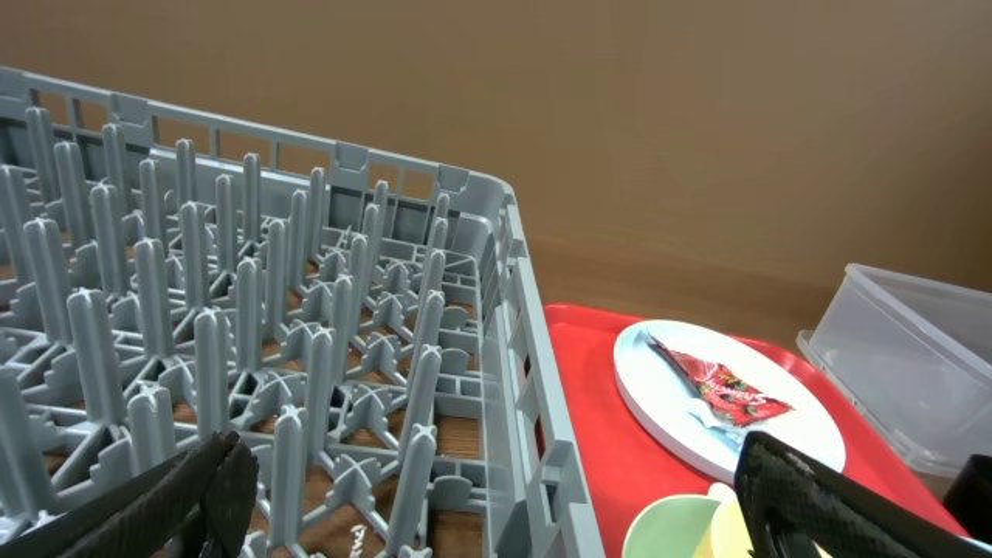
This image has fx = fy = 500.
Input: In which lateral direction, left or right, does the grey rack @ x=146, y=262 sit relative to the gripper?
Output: Left!
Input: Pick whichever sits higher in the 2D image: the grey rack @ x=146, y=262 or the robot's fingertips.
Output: In the 2D image, the grey rack @ x=146, y=262 appears higher than the robot's fingertips.
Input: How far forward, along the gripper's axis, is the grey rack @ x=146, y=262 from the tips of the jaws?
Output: About 17.1 centimeters, forward only.
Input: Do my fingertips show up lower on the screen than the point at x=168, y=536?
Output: No.
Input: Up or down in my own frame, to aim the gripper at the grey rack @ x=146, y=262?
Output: The gripper should go down.
